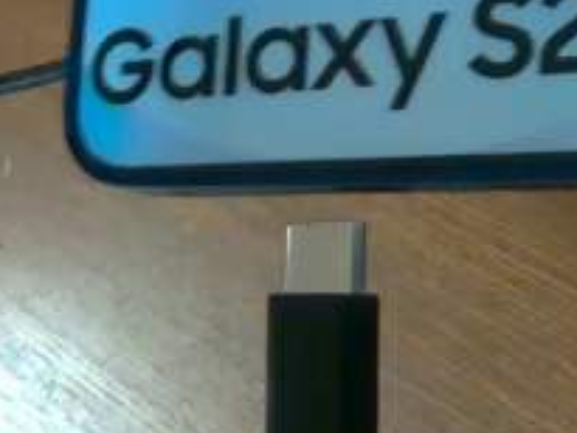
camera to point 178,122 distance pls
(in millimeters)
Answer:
It's roughly 102 mm from the lens.
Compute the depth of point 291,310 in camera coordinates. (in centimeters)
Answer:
It's about 9.2 cm away.
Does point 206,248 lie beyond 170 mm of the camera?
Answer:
yes
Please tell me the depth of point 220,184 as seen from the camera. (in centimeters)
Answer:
10.0 cm from the camera.
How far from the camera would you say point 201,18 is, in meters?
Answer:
Point 201,18 sits about 0.103 m away.
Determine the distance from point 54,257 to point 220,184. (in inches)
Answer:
9.9 in or so.
